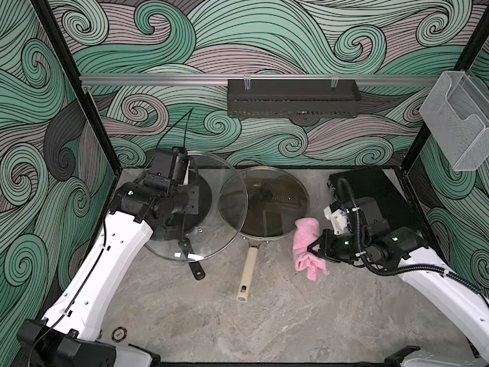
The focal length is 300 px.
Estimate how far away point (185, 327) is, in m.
0.842
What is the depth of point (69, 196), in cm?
96.1
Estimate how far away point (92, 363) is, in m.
0.413
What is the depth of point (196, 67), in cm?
96.5
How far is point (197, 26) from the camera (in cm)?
87.1
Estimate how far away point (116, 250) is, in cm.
44.9
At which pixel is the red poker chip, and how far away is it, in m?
(119, 334), 0.826 m
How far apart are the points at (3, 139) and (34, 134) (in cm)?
10.8
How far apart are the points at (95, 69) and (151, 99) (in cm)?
18.5
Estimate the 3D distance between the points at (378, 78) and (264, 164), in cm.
51.9
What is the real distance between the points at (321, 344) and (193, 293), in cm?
38.6
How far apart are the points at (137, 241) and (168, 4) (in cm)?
68.2
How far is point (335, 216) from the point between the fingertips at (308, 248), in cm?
11.4
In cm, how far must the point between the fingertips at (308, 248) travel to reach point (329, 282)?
20.0
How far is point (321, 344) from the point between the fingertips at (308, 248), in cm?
26.2
